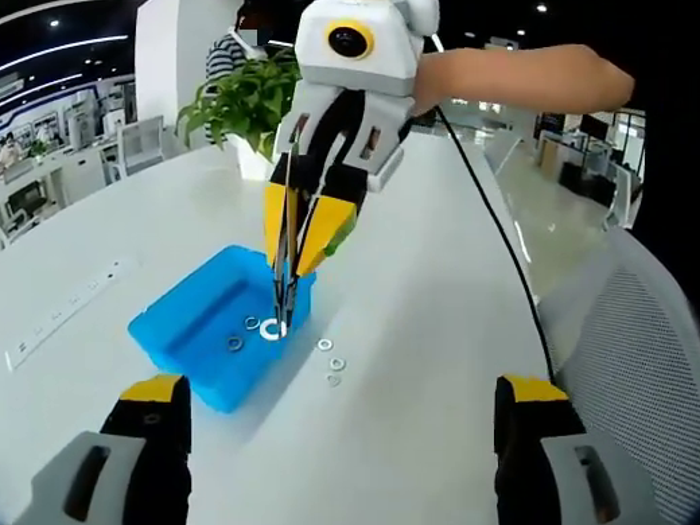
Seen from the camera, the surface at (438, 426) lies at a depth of 0.204 m.
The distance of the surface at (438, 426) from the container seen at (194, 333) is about 0.255 m.
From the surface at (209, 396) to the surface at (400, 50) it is 0.258 m.
